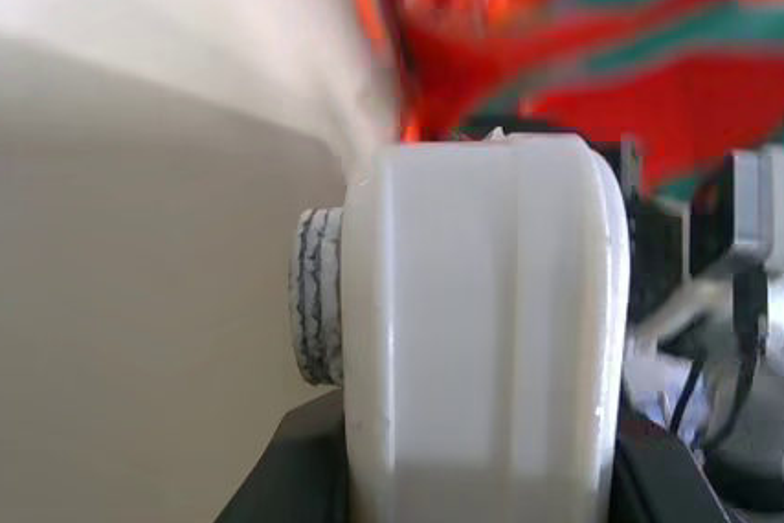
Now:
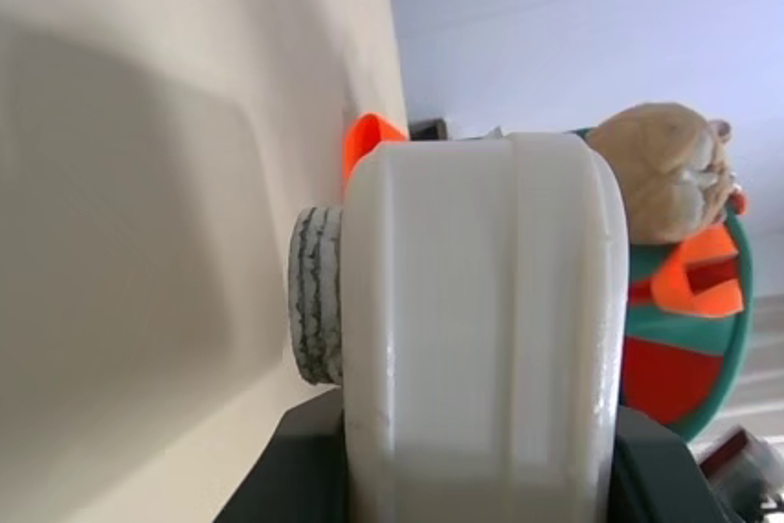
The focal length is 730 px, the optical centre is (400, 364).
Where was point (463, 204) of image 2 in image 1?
moved
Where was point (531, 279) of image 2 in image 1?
moved
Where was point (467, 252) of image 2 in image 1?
moved
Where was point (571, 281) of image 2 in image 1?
moved
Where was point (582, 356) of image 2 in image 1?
moved
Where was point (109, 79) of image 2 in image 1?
out of view
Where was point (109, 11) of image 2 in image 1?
out of view
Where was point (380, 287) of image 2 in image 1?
moved
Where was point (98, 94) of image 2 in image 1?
out of view
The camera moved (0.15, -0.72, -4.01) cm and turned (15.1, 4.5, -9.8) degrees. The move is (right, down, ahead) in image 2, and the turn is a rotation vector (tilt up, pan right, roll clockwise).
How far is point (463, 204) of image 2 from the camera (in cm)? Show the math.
In image 1: it moved, so can't triangulate
Depth by eye ≈ 6.8 cm
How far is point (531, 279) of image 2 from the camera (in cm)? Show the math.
In image 1: it moved, so can't triangulate
Depth by eye ≈ 6.6 cm
